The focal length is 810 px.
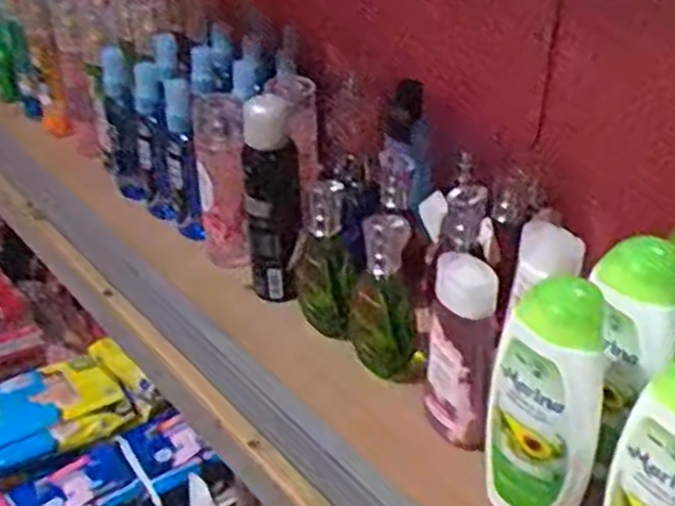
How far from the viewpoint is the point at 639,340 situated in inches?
17.72

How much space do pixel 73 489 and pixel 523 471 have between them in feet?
1.842

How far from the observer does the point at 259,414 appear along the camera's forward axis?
500 millimetres

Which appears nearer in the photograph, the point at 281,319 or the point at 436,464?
the point at 436,464

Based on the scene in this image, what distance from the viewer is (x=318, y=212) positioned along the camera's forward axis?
22.85 inches

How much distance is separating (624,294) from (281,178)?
0.949 feet

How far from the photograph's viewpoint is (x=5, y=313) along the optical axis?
1134 millimetres

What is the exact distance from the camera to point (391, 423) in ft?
1.956

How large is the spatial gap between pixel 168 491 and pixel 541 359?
555mm

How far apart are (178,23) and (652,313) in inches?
24.54

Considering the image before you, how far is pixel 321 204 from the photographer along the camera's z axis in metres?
0.577

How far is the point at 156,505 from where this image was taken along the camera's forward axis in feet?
2.784

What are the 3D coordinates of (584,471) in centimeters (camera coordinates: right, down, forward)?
(13.7, 12.2, 44.9)

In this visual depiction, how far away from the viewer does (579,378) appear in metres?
0.420

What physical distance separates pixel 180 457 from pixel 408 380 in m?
0.399

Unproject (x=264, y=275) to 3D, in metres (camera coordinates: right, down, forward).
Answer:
(-0.059, 0.018, 0.660)

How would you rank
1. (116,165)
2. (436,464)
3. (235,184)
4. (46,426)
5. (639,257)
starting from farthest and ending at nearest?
(46,426), (116,165), (235,184), (436,464), (639,257)

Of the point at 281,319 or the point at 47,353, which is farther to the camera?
the point at 47,353

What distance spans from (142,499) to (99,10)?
51.4 cm

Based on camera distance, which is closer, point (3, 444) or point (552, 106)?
point (552, 106)

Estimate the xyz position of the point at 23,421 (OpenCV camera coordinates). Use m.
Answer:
(-0.347, 0.187, 0.914)

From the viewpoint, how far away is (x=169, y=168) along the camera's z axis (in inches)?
28.74

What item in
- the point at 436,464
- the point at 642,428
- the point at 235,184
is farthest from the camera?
the point at 235,184
